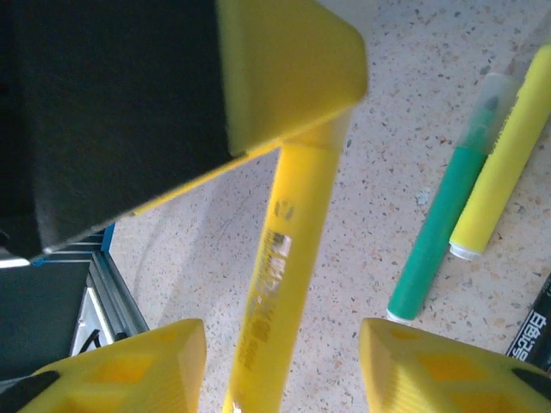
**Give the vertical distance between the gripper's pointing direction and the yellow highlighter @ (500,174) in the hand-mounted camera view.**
Up by 0.020 m

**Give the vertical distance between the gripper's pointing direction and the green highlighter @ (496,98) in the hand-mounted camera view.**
Up by 0.049 m

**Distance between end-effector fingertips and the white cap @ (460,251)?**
~0.110 m

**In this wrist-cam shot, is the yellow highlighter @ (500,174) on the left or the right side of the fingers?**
Right

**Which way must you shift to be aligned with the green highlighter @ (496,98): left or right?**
Right

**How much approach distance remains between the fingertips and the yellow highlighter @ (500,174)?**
~0.074 m

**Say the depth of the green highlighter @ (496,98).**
~0.159 m

